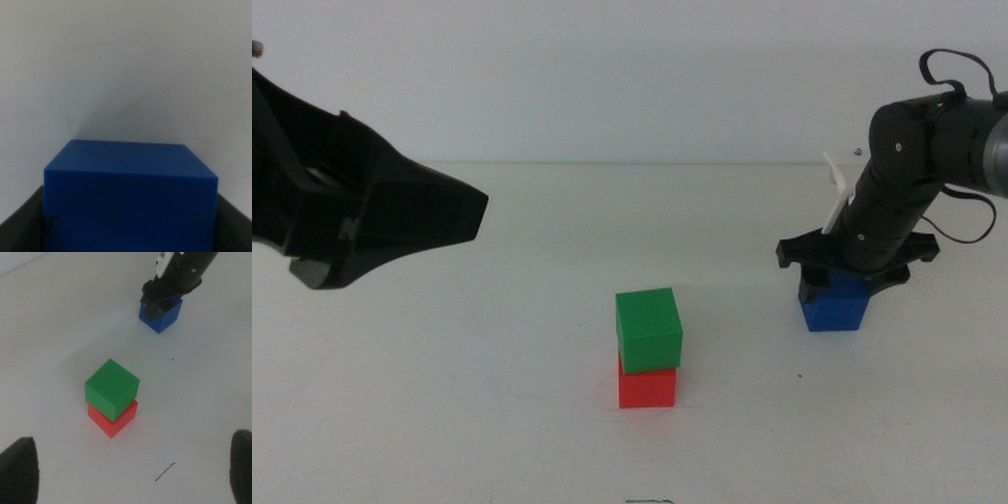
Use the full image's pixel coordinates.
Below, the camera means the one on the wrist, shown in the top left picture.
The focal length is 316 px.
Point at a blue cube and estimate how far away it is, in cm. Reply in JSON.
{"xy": [128, 196], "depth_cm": 9.4}
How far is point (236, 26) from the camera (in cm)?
13.7
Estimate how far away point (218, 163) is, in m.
0.144
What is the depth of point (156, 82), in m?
0.141
